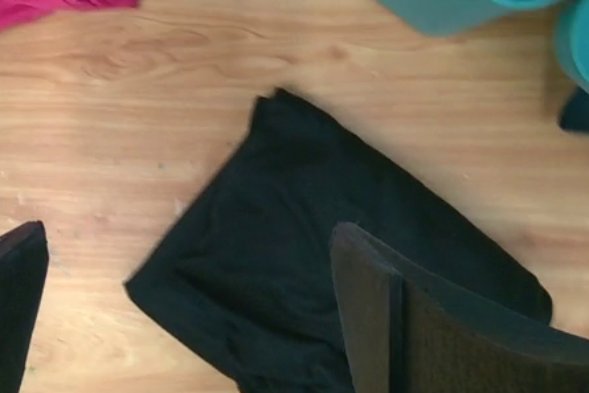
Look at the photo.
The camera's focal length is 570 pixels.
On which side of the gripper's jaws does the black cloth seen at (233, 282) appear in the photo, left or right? Right.
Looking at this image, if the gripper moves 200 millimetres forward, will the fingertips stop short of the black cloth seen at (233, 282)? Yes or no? No.
